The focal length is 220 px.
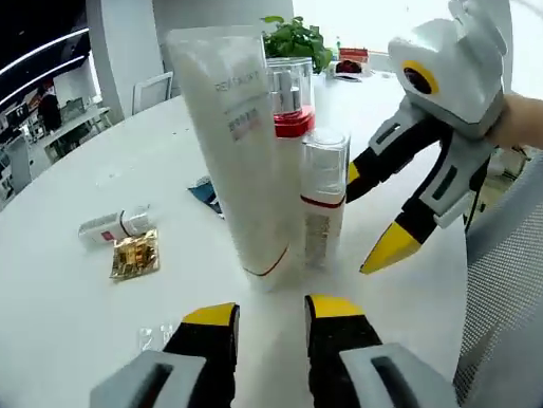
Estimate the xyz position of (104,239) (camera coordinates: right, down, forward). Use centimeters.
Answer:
(-21.9, 4.9, 23.0)

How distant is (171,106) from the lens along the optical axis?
32.16 inches

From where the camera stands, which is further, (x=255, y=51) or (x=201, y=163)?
(x=201, y=163)

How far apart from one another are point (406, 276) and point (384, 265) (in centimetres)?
5.8

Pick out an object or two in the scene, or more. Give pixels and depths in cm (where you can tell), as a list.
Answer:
- gold sachet [135, 255]: 21.9 cm
- white round table [64, 300]
- grey mesh chair [529, 291]
- small white bottle [115, 224]: 22.6 cm
- potted plant [298, 39]: 71.9 cm
- shorter clear-capped bottle [324, 200]

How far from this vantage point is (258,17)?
185.0cm

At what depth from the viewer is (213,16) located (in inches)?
78.26

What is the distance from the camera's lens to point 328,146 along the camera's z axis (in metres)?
0.122

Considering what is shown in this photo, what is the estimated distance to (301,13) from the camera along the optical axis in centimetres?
167.5

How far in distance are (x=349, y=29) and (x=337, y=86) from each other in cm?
151.7

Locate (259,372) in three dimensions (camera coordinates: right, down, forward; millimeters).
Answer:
(-9, 123, 128)

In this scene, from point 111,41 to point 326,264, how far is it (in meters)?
2.868

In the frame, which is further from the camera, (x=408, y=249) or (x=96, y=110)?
(x=96, y=110)

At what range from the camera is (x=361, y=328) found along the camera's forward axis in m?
0.073

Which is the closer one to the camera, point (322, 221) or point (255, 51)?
point (255, 51)

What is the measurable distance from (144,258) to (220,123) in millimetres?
200

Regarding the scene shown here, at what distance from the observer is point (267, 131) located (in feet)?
0.381

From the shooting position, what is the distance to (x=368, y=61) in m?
1.214
